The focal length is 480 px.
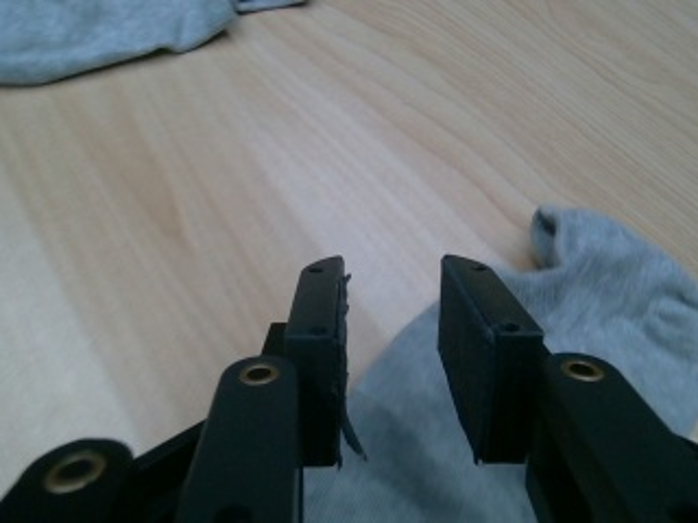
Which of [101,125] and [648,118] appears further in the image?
[648,118]

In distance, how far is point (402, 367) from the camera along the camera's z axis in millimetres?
138

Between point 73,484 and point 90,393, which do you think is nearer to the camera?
point 73,484

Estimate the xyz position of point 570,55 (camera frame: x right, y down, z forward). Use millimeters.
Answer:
(112, -105, 237)

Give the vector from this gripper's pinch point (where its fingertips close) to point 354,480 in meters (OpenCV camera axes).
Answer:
(-0.009, 0.047, 0.004)

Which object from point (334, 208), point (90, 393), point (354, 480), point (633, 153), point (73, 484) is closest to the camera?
point (73, 484)

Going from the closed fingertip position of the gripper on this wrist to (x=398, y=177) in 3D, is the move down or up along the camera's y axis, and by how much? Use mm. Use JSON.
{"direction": "up", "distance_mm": 40}

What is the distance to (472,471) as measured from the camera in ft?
0.386

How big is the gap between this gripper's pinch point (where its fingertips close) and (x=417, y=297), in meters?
0.052

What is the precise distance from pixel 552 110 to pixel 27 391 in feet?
0.750

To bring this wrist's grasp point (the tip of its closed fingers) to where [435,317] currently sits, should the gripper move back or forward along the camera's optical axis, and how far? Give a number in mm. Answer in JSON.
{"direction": "forward", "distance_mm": 43}

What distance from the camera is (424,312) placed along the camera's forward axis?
0.512ft

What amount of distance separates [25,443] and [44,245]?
64 mm

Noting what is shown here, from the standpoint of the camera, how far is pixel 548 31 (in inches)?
9.70

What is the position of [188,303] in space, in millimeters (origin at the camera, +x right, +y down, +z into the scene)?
(-51, 14, 153)

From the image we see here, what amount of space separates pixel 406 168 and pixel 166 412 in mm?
123

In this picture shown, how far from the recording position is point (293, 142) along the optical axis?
0.628 feet

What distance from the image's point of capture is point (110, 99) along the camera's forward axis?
7.63 inches

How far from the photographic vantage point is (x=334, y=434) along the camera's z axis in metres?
0.072

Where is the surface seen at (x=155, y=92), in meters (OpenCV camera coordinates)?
(-0.081, -0.071, 0.198)

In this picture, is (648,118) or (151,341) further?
(648,118)

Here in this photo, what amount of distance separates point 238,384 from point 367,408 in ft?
0.230

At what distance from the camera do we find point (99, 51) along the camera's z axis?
202 millimetres

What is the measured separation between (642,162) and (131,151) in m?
0.212

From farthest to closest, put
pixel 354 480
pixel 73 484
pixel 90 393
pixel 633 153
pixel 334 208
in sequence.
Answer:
1. pixel 633 153
2. pixel 334 208
3. pixel 90 393
4. pixel 354 480
5. pixel 73 484

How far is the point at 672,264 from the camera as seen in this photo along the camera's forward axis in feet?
0.529

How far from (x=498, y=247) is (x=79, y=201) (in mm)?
152
